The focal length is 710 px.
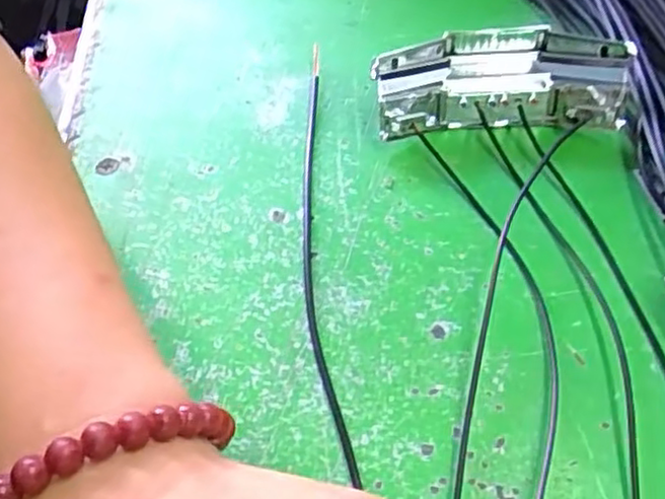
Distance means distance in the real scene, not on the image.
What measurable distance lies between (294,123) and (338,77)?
0.03 m

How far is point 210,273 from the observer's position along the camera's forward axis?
0.845 ft

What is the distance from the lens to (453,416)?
217 mm

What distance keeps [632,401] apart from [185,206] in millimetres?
174

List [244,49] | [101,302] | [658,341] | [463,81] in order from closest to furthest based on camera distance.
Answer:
[101,302], [658,341], [463,81], [244,49]

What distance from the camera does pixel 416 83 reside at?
11.19 inches

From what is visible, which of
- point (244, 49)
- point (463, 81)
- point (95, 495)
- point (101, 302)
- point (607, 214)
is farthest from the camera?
point (244, 49)

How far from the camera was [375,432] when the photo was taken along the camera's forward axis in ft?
0.71

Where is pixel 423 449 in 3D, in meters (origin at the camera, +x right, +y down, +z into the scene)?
(0.027, 0.060, 0.212)

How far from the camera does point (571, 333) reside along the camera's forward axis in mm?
233

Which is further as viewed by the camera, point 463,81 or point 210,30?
point 210,30

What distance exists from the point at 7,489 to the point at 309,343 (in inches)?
4.24

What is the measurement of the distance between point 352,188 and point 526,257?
7.2 cm

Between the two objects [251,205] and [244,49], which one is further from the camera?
[244,49]

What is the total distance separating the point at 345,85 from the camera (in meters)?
0.31

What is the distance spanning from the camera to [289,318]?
243 millimetres

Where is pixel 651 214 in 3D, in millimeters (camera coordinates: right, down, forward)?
(118, -13, 262)

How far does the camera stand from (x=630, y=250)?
25.3 cm

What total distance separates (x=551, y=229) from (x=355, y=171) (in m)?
0.08

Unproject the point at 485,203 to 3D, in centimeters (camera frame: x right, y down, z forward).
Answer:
(5.8, -1.8, 26.9)

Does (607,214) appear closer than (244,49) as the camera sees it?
Yes

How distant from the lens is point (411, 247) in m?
0.26

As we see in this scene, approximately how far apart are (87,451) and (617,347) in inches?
6.48
